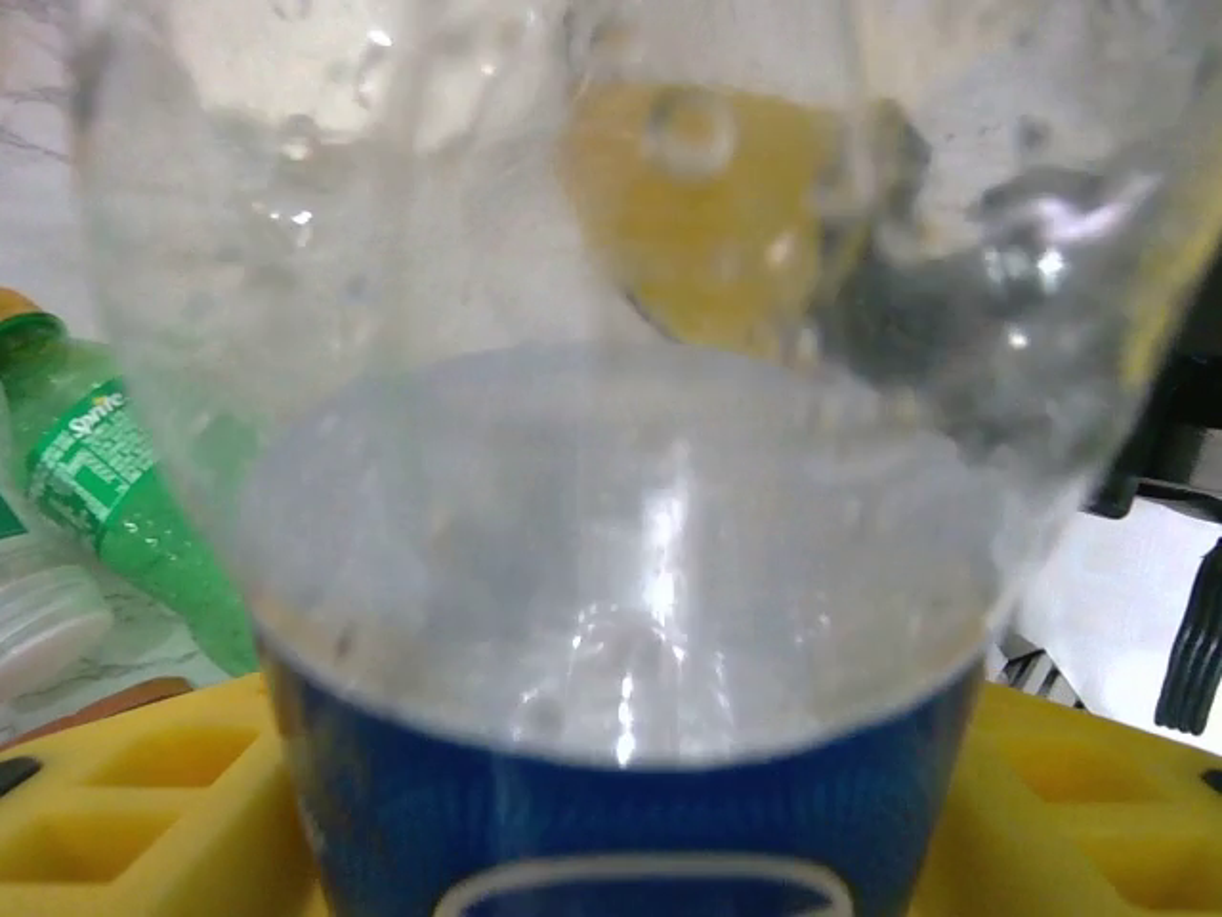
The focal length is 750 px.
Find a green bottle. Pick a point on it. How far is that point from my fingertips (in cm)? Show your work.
Where the fingertips would meet: at (615, 688), depth ≈ 9.5 cm
Green bottle: at (83, 457), depth ≈ 21.1 cm
Forward = object depth − fingertip depth = 21.1 − 9.5 = 11.6 cm
Right of the fingertips ≈ -15.1 cm
Down from the fingertips ≈ -2.9 cm
Total distance = √(forward² + right² + down²) = √(11.6² + (-15.1)² + (-2.9)²) = 19.3 cm
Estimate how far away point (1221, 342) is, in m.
0.113
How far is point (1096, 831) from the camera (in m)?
0.058
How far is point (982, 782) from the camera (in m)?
0.065
